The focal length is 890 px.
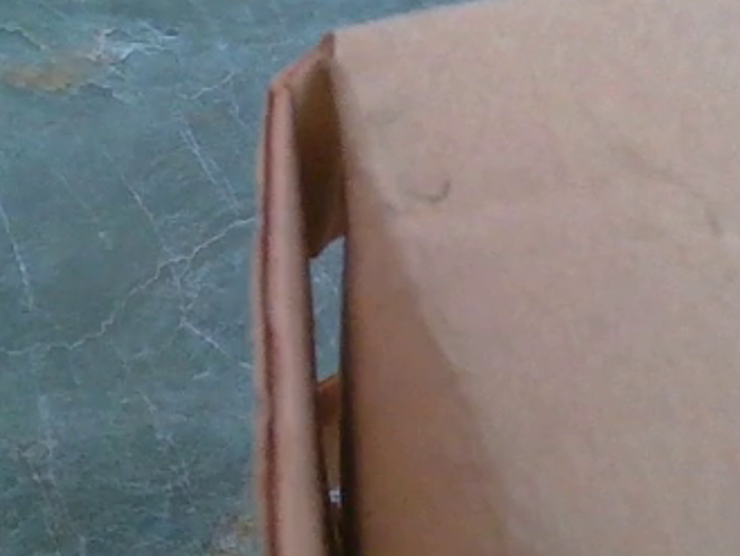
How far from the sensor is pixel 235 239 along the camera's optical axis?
19.1 cm

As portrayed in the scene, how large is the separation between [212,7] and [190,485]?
108 millimetres

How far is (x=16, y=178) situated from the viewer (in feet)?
0.546

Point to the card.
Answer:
[666, 408]

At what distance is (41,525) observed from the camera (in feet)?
0.494

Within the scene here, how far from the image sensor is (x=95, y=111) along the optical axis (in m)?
0.180

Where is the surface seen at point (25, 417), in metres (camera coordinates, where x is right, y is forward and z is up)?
(-0.061, 0.154, -0.025)

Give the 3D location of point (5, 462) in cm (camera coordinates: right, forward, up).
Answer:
(-6.3, 15.0, -3.2)

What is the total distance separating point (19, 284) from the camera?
0.161 m

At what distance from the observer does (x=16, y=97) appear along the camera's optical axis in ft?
0.562

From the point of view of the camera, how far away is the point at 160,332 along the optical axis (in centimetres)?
17.4

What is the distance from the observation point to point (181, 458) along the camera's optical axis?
0.555 feet

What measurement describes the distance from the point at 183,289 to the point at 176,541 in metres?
0.050

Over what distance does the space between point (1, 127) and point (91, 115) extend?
1.8 cm
